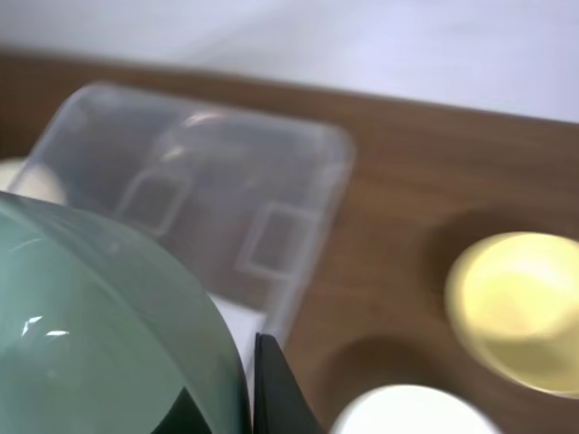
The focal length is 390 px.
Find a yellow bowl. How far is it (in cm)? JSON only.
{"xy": [534, 285], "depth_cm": 33.3}
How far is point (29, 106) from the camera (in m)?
0.62
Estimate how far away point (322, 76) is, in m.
0.47
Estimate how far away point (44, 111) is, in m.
0.60
